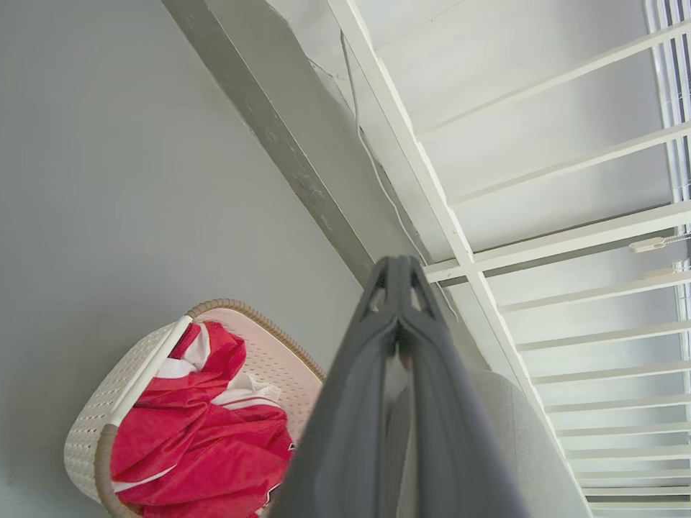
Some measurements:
In the real scene, the surface at x=175, y=171 and the surface at x=601, y=118 are separated by 96.0 cm, point to point.
Measured from the camera, the surface at x=629, y=365 is 106.4 cm away.
Along the camera's viewing axis, the surface at x=601, y=118 is 80.5 cm out.
